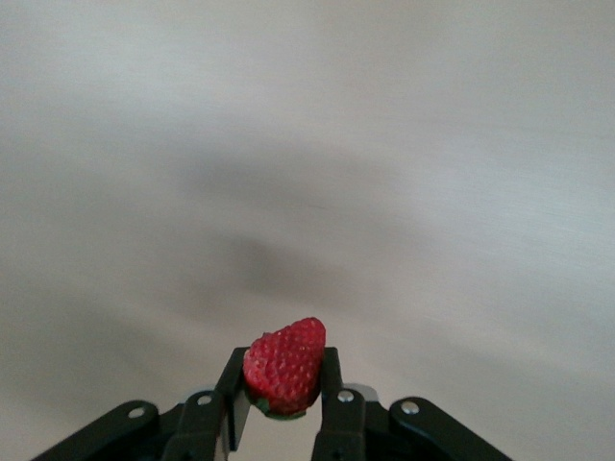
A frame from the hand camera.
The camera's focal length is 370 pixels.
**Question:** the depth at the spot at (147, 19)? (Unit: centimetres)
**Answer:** 24.6

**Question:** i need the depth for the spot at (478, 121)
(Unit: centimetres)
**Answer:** 21.7

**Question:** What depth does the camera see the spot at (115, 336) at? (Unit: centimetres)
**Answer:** 28.6

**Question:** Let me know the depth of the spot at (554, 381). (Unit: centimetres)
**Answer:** 23.0

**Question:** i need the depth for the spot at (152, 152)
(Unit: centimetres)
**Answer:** 25.9

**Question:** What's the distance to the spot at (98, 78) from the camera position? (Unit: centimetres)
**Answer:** 25.9

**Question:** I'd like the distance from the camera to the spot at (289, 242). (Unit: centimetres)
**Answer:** 24.9

